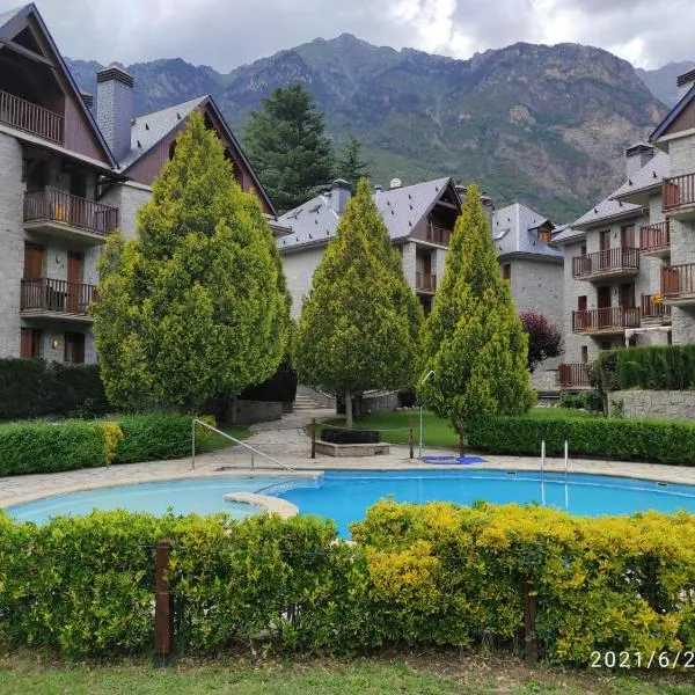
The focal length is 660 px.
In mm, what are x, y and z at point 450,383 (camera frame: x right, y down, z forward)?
(2736, 974, 17516)

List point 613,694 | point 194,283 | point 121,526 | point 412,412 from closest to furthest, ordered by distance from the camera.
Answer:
1. point 613,694
2. point 121,526
3. point 194,283
4. point 412,412

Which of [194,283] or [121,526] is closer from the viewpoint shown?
[121,526]

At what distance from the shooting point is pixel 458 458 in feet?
54.1

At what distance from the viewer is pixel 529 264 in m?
39.3

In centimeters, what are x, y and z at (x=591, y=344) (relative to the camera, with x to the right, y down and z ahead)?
(1247, -15, 3356)

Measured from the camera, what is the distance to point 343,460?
53.3ft

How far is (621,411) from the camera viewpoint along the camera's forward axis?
64.4 ft

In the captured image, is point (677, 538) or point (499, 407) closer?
point (677, 538)

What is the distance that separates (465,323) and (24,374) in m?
13.0

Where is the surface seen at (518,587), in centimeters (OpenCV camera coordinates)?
(121, 170, 464)

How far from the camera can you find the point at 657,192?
27.8m

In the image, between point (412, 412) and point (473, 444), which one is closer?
point (473, 444)

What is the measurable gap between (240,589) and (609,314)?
3043cm

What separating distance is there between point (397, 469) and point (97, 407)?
11273mm

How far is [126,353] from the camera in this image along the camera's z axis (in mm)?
16078

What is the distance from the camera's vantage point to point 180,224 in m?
16.8

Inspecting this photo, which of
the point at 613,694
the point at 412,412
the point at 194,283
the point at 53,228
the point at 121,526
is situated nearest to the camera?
the point at 613,694

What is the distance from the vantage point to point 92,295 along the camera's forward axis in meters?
22.8

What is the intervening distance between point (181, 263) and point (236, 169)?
1293cm

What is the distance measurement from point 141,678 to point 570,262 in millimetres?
35011

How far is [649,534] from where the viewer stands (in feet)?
15.0

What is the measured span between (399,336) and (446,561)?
1674cm
